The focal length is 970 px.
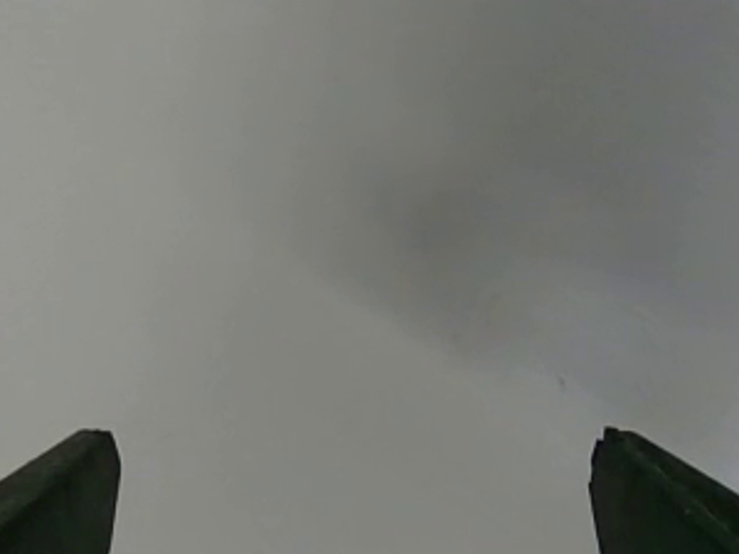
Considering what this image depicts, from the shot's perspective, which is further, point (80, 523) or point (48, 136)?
point (48, 136)

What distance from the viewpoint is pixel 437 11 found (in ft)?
0.773

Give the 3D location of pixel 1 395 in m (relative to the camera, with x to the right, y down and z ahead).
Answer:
(-0.135, 0.043, 0.352)

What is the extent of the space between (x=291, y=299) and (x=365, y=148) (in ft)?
0.172

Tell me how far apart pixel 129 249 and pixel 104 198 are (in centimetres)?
1.7

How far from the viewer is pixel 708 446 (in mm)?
243

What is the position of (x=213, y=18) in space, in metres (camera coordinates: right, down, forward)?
(-0.042, -0.069, 0.262)

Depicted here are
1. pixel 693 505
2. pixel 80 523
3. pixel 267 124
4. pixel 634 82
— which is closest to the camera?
pixel 693 505

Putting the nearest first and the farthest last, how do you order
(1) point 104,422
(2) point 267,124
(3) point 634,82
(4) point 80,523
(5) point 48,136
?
(4) point 80,523, (3) point 634,82, (2) point 267,124, (5) point 48,136, (1) point 104,422

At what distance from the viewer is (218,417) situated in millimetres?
310

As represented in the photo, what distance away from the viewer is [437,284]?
261 mm

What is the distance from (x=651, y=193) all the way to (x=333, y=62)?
0.284ft

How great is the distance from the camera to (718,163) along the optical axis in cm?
22.0

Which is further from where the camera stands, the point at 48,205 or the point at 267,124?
the point at 48,205

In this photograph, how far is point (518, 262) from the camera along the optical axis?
0.249 m

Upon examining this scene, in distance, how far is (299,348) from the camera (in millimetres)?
288

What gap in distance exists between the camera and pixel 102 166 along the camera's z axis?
296 mm

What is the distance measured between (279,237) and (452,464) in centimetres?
8.2

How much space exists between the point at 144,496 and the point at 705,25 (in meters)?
0.237

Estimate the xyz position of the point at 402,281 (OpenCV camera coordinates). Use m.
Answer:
(0.009, 0.002, 0.265)

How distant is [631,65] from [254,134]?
4.07 inches

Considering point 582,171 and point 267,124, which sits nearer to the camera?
point 582,171

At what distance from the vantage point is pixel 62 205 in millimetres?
308
